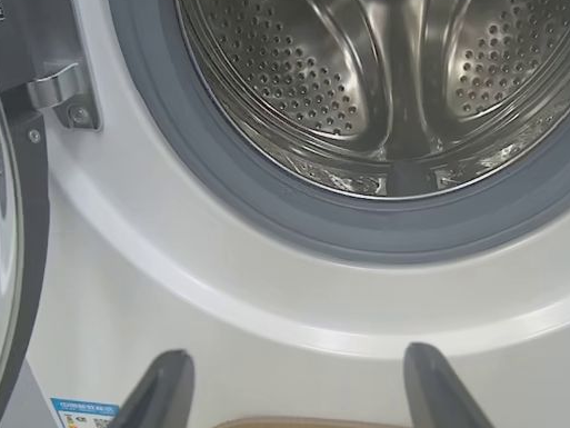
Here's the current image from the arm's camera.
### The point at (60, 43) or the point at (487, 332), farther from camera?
point at (487, 332)

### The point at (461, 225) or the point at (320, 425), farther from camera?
point at (320, 425)

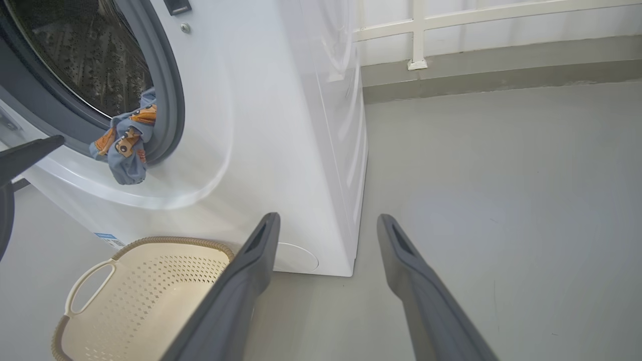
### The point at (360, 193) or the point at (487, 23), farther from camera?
point at (487, 23)

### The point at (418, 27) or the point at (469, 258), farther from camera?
point at (418, 27)

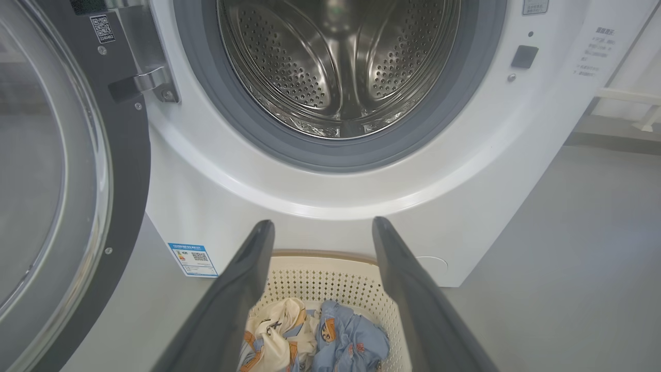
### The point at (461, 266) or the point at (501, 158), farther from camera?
point at (461, 266)

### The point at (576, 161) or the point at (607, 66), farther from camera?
point at (576, 161)

